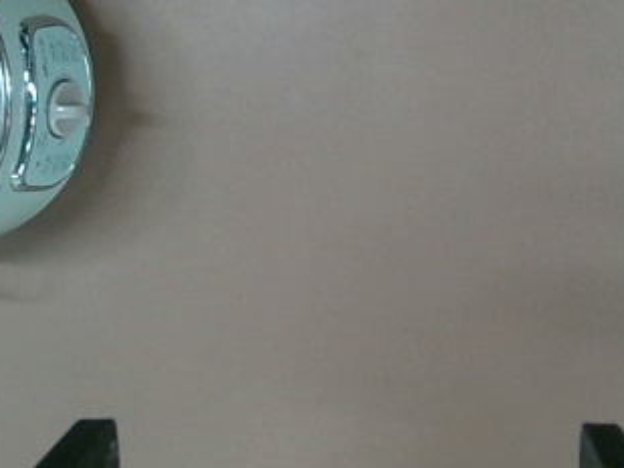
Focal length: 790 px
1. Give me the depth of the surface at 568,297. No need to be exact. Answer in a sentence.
The surface at 568,297 appears at a camera distance of 61 cm.
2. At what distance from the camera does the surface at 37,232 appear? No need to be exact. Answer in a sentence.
The depth of the surface at 37,232 is 67 cm.
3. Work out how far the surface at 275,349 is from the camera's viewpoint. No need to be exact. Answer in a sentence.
Along the camera's viewing axis, the surface at 275,349 is 66 cm out.
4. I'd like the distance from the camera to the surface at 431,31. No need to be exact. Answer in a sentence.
Along the camera's viewing axis, the surface at 431,31 is 58 cm out.
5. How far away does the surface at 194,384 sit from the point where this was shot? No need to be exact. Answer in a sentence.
Relative to the camera, the surface at 194,384 sits at a depth of 68 cm.
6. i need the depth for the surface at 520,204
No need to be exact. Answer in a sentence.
From the look of it, the surface at 520,204 is 60 cm from the camera.
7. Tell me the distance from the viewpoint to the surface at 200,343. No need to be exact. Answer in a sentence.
From where the picture was taken, the surface at 200,343 is about 67 cm away.
